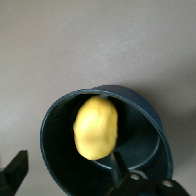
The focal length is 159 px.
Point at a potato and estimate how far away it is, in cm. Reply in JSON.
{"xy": [96, 127], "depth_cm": 19.7}
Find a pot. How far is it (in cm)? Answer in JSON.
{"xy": [52, 134], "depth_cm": 24.2}
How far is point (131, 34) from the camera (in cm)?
22.8
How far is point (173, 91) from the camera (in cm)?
22.0
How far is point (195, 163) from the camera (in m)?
0.225
